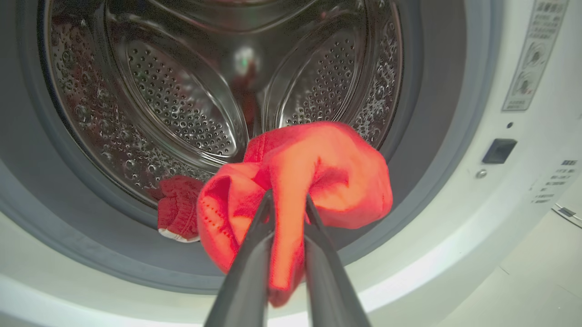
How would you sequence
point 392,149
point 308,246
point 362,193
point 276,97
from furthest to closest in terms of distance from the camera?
point 276,97
point 392,149
point 362,193
point 308,246

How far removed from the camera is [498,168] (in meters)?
0.174

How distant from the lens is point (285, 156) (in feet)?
0.307

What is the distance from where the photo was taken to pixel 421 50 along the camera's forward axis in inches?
5.48

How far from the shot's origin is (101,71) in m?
0.348

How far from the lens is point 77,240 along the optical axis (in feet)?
0.496

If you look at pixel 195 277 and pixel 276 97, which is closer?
pixel 195 277

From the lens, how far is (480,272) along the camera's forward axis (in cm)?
24.3

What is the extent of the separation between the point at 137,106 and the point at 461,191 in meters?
0.534

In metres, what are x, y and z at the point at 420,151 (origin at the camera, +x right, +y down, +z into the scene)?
(0.096, -0.018, 0.164)

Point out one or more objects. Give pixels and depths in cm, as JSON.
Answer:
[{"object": "clothes", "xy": [328, 172], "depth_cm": 10.3}, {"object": "steel drum", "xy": [182, 91], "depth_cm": 43.8}]

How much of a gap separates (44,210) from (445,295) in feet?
1.279

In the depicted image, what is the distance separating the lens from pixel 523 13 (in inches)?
4.38

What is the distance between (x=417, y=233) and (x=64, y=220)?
0.281 m

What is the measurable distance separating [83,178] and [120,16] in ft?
1.136

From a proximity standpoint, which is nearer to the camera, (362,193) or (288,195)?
(288,195)

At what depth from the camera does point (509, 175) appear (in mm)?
176

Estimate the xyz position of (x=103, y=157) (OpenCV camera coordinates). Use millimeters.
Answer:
(-180, -17, 205)
